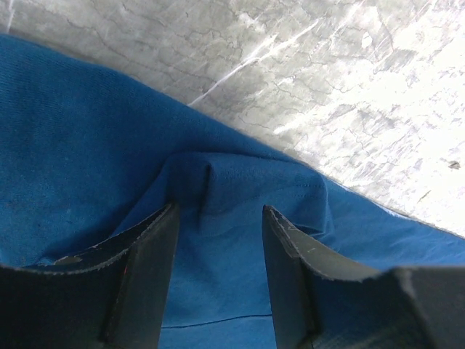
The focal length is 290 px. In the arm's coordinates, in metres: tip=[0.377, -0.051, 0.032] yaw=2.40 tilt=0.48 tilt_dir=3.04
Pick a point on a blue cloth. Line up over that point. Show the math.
Blue cloth: pixel (99, 148)
Where the gripper would land: (215, 202)
Offset right in the picture: about -0.049 m
Offset up in the picture: about 0.039 m
Picture right, in the arm's axes = (cos(yaw), sin(yaw)) = (cos(2.40), sin(2.40)) = (-0.737, 0.675)
Picture up, in the arm's axes = (-sin(yaw), cos(yaw)) = (-0.675, -0.737)
Move = offset right * picture right + offset up * picture up = -0.049 * (-0.737, 0.675) + 0.039 * (-0.675, -0.737) = (0.010, -0.062) m
New position = tip + move = (0.377, -0.051) + (0.010, -0.062) = (0.387, -0.113) m
Length of the move = sqrt(0.010^2 + (-0.062)^2) = 0.063 m
Lined up already (within 0.02 m)? 0.063 >= 0.02, so no
